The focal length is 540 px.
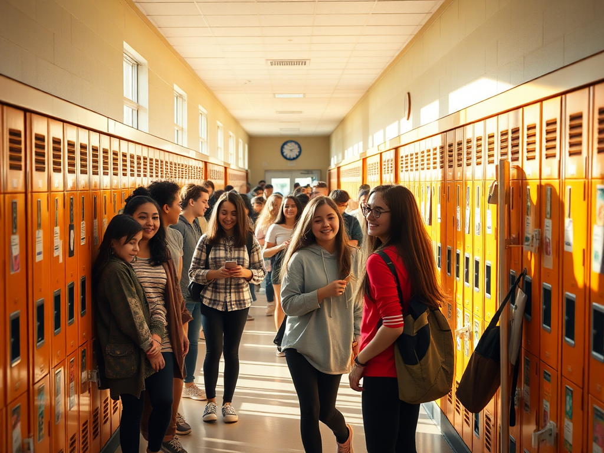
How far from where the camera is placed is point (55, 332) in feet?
8.20

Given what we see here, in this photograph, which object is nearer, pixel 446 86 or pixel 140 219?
pixel 140 219

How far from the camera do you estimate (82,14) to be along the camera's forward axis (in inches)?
137

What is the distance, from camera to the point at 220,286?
347 centimetres

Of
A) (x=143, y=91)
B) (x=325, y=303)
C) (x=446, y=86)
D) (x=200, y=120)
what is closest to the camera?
(x=325, y=303)

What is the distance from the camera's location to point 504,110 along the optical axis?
102 inches

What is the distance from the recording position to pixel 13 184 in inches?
81.9

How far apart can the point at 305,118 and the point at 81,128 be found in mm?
11143

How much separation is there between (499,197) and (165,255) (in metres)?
1.72

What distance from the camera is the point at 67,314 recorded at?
2648 mm

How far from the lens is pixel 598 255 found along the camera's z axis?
1804 mm

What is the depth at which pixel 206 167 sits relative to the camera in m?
8.91

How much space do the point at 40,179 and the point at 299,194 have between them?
2975mm

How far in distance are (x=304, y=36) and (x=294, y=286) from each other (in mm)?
4142

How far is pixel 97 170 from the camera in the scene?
3.22 metres

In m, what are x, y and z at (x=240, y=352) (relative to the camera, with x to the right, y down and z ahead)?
(-0.59, 1.23, 5.25)

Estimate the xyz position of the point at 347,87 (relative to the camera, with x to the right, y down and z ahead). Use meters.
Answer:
(0.77, -2.37, 9.17)

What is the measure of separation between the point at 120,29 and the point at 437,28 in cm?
275

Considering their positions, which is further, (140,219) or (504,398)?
(140,219)

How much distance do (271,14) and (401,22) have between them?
1286 mm

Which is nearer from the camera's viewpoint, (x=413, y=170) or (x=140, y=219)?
(x=140, y=219)

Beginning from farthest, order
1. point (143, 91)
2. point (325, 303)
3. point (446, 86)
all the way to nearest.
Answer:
1. point (143, 91)
2. point (446, 86)
3. point (325, 303)

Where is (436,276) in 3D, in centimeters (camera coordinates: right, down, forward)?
(53, 20, 214)
